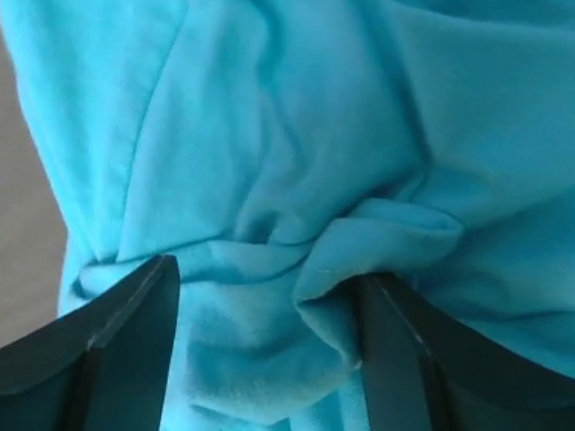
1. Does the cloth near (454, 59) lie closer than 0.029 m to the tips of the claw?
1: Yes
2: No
2: No
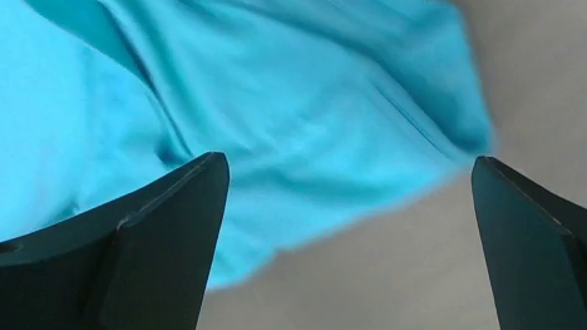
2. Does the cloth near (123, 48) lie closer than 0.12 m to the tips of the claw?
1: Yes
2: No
2: No
